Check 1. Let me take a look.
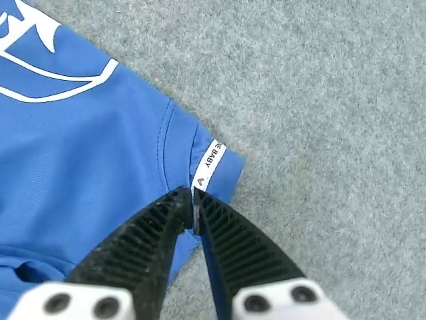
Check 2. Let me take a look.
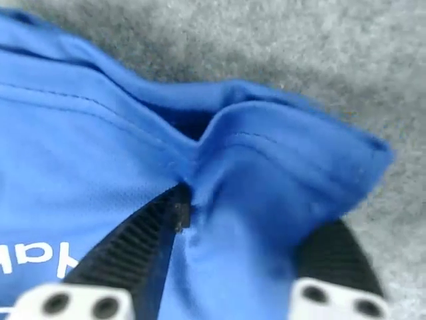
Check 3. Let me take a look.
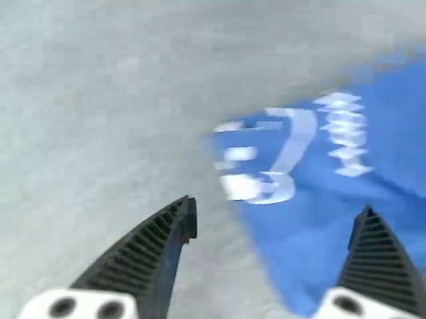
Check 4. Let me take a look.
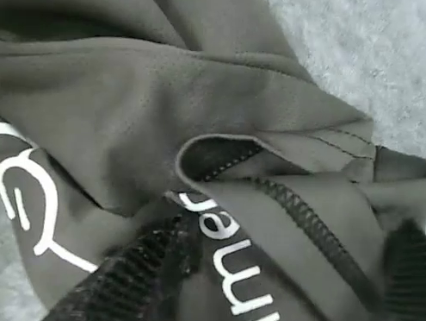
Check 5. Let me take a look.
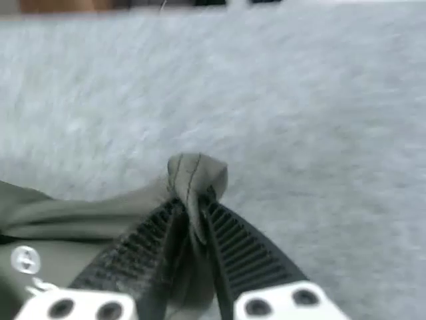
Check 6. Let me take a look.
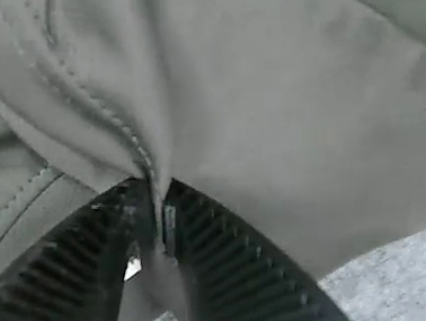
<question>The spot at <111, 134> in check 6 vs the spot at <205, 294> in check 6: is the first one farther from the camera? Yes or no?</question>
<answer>Yes.</answer>
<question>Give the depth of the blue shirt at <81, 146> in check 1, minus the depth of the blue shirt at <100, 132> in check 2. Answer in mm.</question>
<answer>73</answer>
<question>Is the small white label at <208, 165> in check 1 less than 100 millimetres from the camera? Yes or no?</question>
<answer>No.</answer>
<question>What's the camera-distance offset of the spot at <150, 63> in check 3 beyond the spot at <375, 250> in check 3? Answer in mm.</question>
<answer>130</answer>
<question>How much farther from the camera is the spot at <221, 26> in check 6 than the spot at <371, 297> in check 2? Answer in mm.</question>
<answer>47</answer>
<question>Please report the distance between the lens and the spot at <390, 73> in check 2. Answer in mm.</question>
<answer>96</answer>
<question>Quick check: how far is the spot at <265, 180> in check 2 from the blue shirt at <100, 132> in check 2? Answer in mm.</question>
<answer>66</answer>
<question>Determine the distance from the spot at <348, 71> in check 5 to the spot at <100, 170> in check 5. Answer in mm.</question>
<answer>228</answer>
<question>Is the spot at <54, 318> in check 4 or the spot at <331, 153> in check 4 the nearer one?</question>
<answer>spot at <54, 318> in check 4</answer>
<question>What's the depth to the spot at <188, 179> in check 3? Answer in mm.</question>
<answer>242</answer>
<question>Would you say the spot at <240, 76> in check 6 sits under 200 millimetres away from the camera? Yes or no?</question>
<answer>Yes.</answer>
